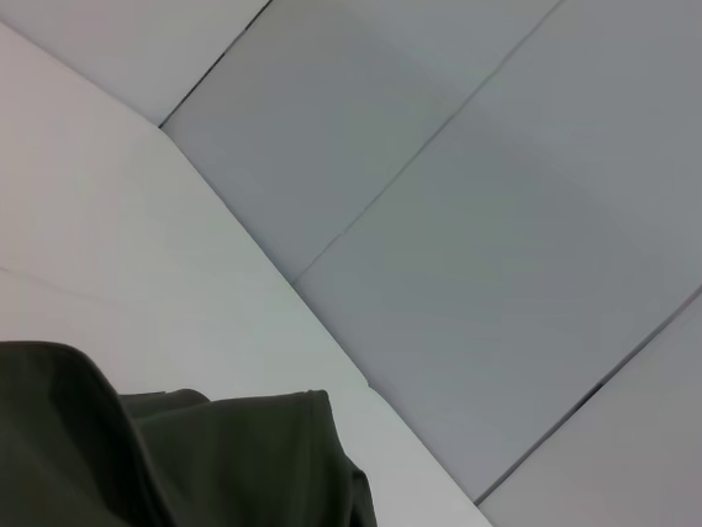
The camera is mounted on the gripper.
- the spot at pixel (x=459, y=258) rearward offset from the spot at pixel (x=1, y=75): 0.173 m
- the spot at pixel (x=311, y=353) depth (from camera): 0.824 m
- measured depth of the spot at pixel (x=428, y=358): 0.911 m
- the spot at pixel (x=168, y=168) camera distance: 1.000 m
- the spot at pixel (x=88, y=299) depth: 0.497 m
